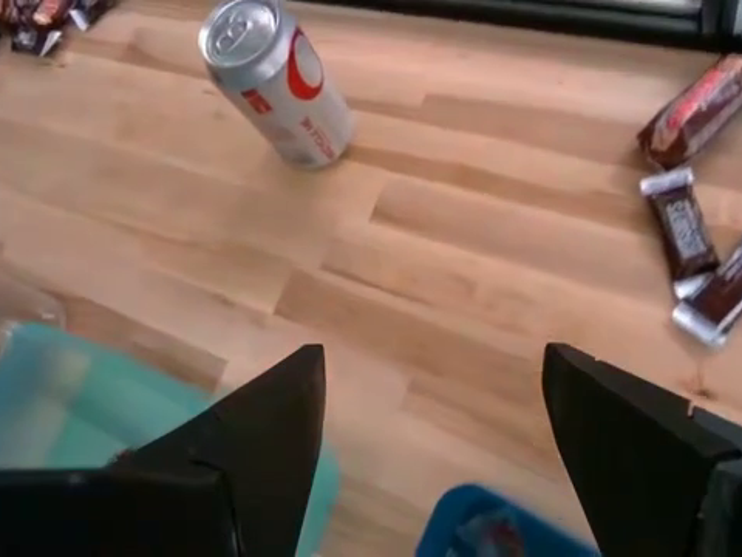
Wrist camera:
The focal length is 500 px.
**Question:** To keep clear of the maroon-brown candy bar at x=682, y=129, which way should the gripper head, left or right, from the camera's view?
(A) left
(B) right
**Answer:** (A)

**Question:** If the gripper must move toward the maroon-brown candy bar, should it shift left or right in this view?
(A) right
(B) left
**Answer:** (A)

